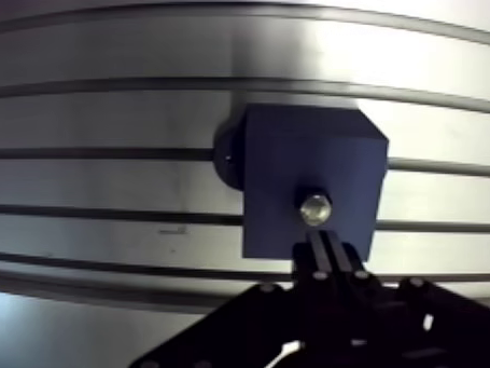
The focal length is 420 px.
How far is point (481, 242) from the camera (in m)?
0.31
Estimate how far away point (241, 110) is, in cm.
26.8
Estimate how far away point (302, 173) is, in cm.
21.0
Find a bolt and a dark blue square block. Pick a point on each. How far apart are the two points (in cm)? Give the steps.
Bolt: pixel (315, 208), depth: about 21.1 cm
Dark blue square block: pixel (315, 147), depth: about 20.5 cm
Gap in the image plane: about 3.1 cm
Depth gap = 21.1 - 20.5 = 0.6 cm
Distance = sqrt(gap in the image plane^2 + depth gap^2) = sqrt(3.1^2 + 0.6^2) = 3.2 cm
